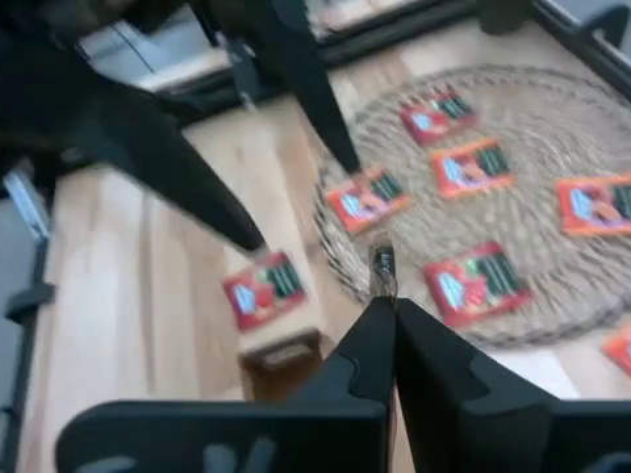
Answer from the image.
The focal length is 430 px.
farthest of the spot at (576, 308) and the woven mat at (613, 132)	the woven mat at (613, 132)
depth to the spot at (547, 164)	0.428 m
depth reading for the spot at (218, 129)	0.617 m
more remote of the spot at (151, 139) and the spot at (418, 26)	the spot at (418, 26)
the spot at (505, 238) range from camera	0.397 m
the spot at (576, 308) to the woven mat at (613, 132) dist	0.214 m
